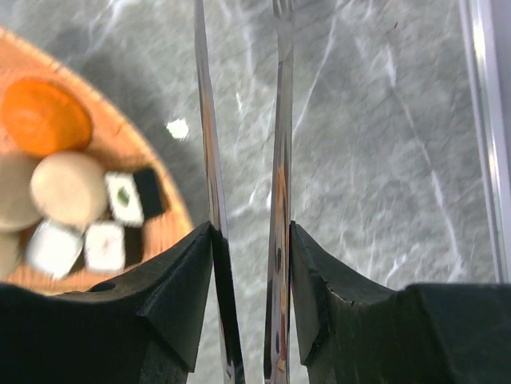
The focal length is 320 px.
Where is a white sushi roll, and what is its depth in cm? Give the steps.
Location: (56, 246)
Edges: (43, 273), (66, 226)
Apparent span = sqrt((66 - 43)^2 + (273 - 226)^2) = 52 px
Physical span: about 4.3 cm
Depth = focal length * physical span / apparent span = 320 * 4.3 / 52 = 26.5 cm
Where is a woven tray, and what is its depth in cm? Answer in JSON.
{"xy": [117, 144], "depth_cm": 25.0}
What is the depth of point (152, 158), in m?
0.23
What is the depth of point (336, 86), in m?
0.25
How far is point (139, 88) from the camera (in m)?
0.26
